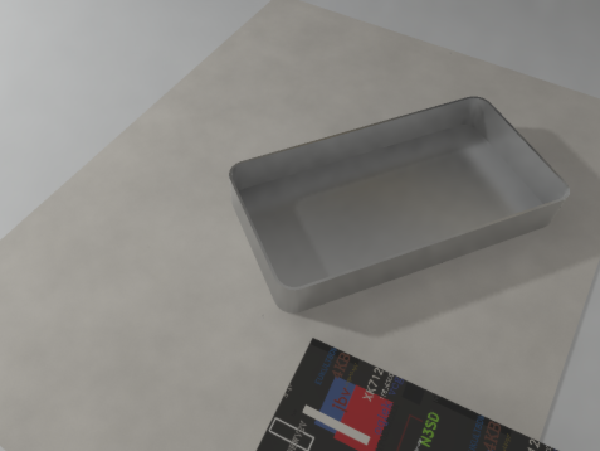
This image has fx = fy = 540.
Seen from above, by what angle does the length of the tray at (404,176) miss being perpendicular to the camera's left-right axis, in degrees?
65°.
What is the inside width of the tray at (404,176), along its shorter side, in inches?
5.1 inches.
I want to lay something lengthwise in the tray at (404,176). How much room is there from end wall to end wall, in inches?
9.8 inches.
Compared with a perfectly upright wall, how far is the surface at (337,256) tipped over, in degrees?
90°.
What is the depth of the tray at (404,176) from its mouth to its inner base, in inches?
1.3 inches.
